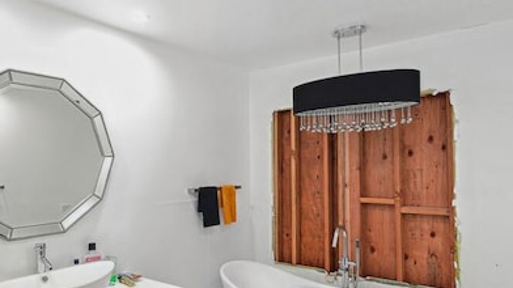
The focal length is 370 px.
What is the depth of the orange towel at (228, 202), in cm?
335.9
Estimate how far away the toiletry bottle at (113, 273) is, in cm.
247.3
